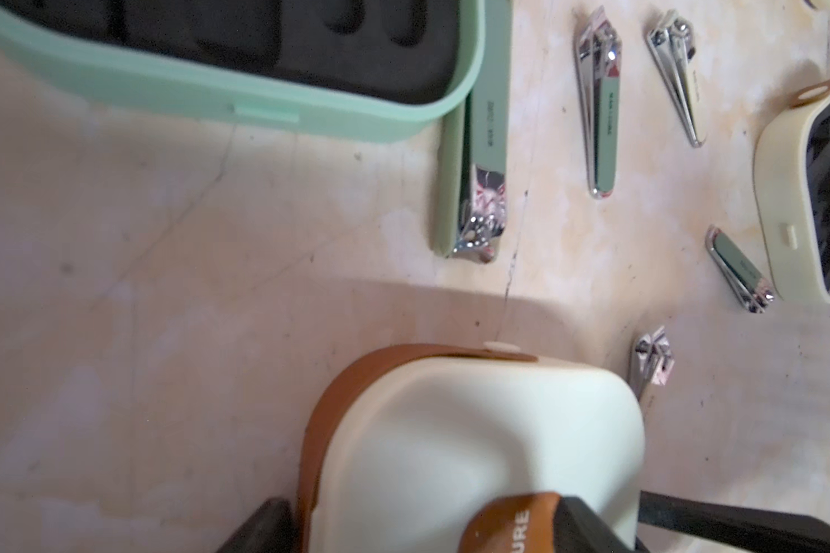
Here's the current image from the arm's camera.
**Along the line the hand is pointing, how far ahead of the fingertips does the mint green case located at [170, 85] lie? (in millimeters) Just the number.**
18

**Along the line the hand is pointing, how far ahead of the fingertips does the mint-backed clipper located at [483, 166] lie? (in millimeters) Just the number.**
50

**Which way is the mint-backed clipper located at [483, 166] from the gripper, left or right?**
right

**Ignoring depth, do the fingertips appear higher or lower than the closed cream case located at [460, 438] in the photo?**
Lower.

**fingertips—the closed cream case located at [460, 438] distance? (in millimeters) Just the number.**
24

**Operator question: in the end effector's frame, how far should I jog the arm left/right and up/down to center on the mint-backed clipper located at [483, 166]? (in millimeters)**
right: 18; up: 73

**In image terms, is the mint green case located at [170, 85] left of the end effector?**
Yes.

